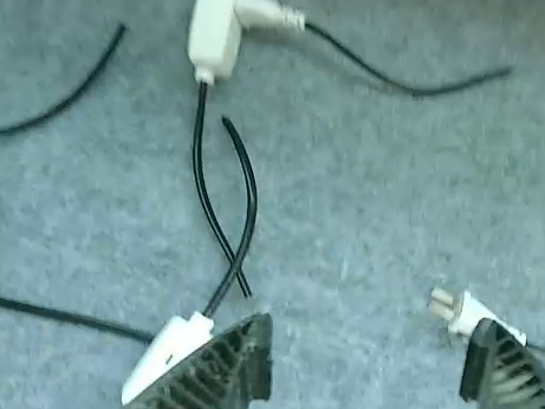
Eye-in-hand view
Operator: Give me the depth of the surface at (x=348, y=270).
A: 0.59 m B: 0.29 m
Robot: B
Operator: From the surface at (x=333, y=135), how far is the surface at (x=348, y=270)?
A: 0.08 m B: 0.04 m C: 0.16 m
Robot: A
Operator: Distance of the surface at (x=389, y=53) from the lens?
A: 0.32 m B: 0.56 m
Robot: A
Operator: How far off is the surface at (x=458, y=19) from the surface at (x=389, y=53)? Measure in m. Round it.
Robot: 0.05 m
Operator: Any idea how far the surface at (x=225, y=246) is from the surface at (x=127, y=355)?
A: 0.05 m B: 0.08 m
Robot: B
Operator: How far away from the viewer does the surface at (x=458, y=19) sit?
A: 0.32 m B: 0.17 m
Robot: A
